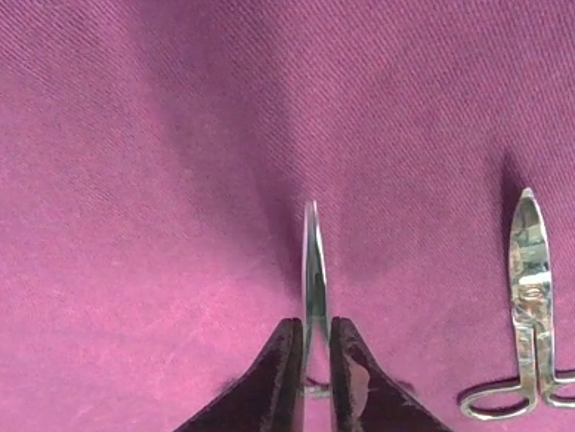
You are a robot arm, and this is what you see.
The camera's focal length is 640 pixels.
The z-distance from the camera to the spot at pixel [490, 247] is 5.8 inches.
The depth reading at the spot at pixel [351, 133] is 4.7 inches.
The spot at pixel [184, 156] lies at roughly 4.9 inches from the camera.
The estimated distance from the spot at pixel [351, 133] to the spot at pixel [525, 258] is 2.3 inches.
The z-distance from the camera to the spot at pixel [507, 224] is 5.6 inches.
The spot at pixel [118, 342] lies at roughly 7.2 inches from the camera.
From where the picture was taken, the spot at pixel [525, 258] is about 5.8 inches away.
